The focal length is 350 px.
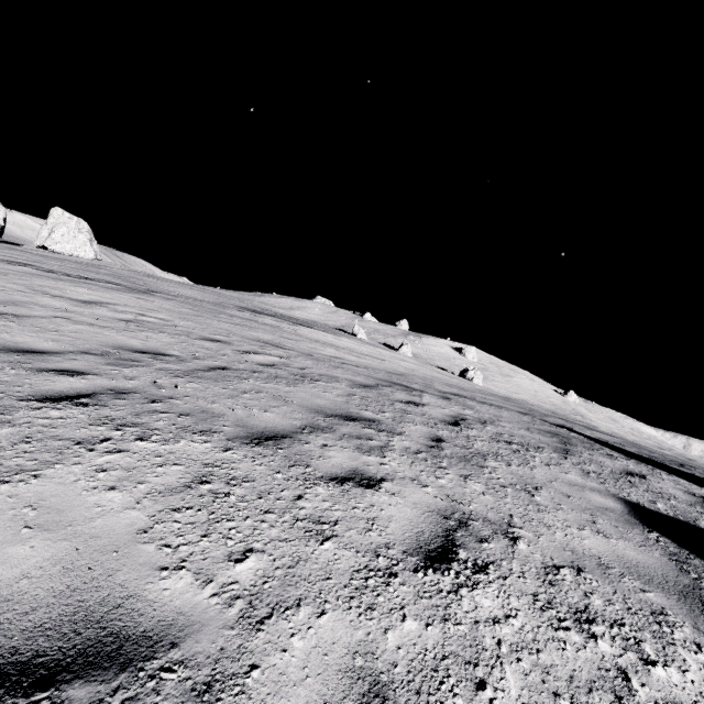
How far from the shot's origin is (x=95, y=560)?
201 cm

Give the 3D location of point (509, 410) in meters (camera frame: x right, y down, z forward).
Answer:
(4.66, 1.74, 10.39)

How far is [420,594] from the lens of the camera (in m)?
2.29

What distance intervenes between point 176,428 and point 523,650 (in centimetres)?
339

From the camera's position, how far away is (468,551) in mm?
2807

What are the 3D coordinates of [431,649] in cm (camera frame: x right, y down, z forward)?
(44, 165, 195)

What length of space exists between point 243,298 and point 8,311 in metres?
69.6

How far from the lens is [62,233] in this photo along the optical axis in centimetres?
4662

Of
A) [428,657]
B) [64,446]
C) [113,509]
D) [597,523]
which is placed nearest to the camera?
[428,657]

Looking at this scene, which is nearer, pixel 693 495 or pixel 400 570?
pixel 400 570

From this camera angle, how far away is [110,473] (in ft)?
9.03

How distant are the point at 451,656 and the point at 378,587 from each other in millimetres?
524

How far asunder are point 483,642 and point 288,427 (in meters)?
2.94

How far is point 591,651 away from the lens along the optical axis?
216 centimetres

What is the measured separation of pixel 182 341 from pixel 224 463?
5.69 m

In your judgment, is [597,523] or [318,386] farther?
[318,386]

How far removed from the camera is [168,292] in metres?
17.7

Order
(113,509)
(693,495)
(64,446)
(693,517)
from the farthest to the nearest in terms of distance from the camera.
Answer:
(693,495) > (693,517) > (64,446) > (113,509)

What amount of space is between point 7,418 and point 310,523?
116 inches

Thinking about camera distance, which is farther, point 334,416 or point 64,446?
point 334,416

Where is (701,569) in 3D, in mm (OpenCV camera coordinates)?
(3449, 2146, 3477)

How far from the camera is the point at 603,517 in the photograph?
4.12 metres

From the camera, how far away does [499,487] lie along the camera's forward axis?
4223mm
